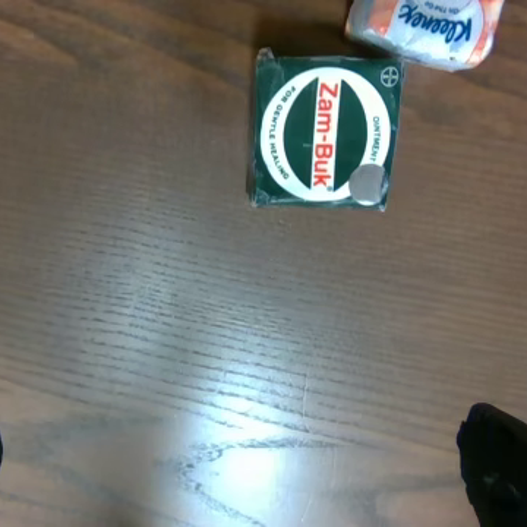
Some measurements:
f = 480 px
Operator: Along the camera's axes, how far is it from the orange-and-white Kleenex tissue packet at (x=436, y=31) to the square dark-green Zam-Buk ointment box at (x=327, y=117) in each of left/right, up/down and forward/back?
Robot: left by 4.0 centimetres, down by 3.0 centimetres and forward by 1.5 centimetres
Operator: Is the width of the square dark-green Zam-Buk ointment box at (x=327, y=117) over 10 centimetres?
Robot: no
